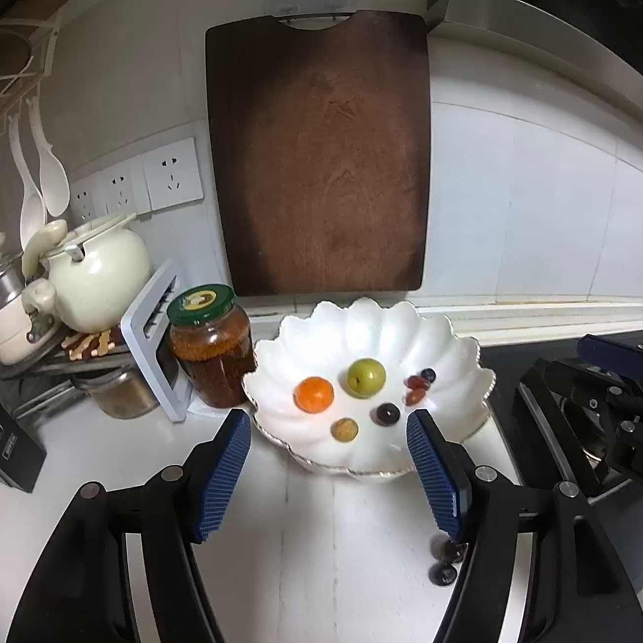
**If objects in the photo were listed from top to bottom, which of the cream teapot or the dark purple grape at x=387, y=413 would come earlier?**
the cream teapot

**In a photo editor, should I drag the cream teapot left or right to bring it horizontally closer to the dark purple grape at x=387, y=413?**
right

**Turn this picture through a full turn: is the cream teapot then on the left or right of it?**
left

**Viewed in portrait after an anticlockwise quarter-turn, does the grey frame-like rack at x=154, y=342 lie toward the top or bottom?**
bottom

